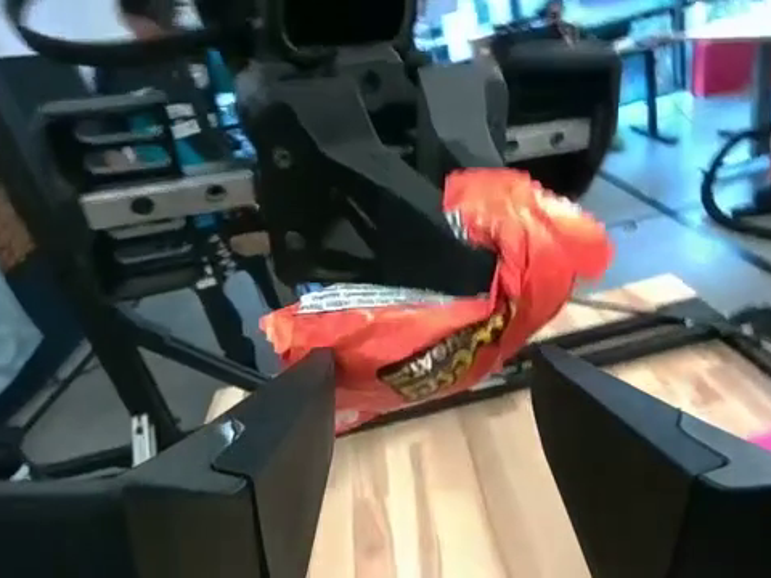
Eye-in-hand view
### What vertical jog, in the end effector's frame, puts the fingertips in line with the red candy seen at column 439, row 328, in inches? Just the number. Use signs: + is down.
-0.4

